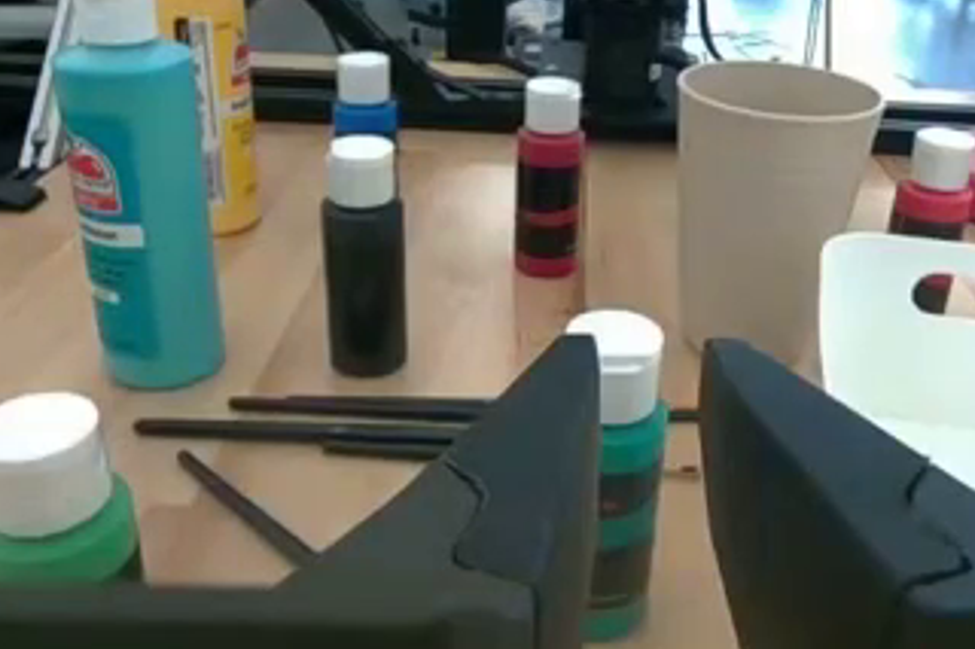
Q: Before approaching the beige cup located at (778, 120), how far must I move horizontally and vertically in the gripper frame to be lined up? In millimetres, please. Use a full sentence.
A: In the gripper frame, pointing the fingers straight at the beige cup located at (778, 120) calls for a shift of 73 mm right and 38 mm down.
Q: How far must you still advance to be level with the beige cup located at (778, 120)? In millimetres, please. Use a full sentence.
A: Along where the gripper points, the separation between its tips and the beige cup located at (778, 120) is 298 mm.
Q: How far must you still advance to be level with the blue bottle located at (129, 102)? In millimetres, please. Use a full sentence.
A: Along where the gripper points, the separation between its tips and the blue bottle located at (129, 102) is 249 mm.
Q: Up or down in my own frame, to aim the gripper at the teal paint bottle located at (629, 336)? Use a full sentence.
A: In the tool frame, pointing straight at the teal paint bottle located at (629, 336) requires the gripper to move down.
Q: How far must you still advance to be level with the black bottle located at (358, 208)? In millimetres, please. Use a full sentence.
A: Along where the gripper points, the separation between its tips and the black bottle located at (358, 208) is 275 mm.
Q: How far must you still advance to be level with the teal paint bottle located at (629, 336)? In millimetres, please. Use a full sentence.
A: Along where the gripper points, the separation between its tips and the teal paint bottle located at (629, 336) is 150 mm.
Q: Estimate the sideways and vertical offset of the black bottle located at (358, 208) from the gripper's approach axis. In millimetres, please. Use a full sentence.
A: To center the black bottle located at (358, 208) on the tool axis, the gripper moves 95 mm left and 68 mm down.
